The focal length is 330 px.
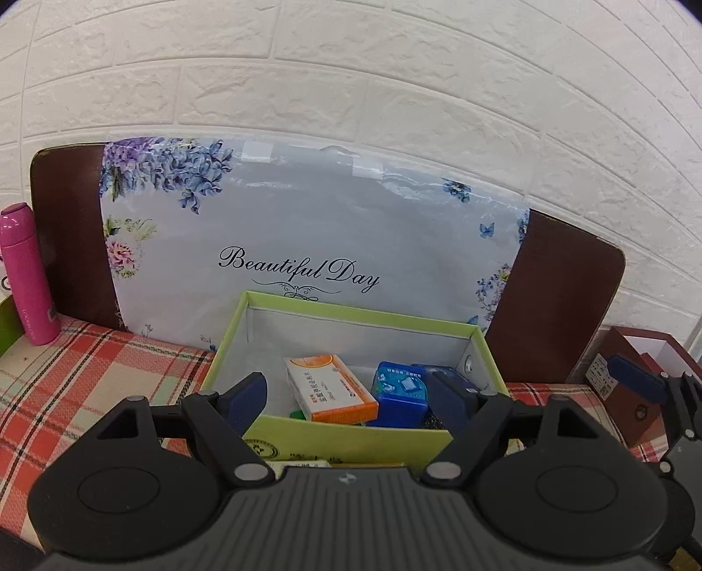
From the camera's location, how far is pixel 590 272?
13.57 inches

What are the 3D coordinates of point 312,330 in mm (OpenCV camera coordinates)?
(-39, 38, 369)

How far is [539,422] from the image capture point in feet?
0.271

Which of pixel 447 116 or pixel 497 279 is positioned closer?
pixel 447 116

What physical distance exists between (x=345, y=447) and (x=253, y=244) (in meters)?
0.213

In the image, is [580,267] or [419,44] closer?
[419,44]

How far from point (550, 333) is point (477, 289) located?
0.153m

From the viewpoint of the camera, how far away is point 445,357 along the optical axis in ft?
1.272

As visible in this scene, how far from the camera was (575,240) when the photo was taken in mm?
324

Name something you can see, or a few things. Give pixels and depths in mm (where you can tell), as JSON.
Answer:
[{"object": "open light-green box", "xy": [351, 314], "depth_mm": 359}, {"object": "pink bottle", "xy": [26, 272]}, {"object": "red-brown open box", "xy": [620, 411]}, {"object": "brown board", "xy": [66, 229]}, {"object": "blue box", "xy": [402, 391], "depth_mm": 308}, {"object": "orange-and-white carton", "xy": [329, 387], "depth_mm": 318}]

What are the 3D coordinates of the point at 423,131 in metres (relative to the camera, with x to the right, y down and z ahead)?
(0.077, -0.164, 0.289)

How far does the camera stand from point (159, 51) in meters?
0.227

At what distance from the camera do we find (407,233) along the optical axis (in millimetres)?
319

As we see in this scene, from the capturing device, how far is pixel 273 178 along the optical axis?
0.288m

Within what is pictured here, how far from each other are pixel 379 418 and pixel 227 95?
35.7 cm

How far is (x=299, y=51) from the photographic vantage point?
24.5cm

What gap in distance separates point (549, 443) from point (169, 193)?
352mm

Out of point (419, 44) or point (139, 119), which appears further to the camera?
point (139, 119)
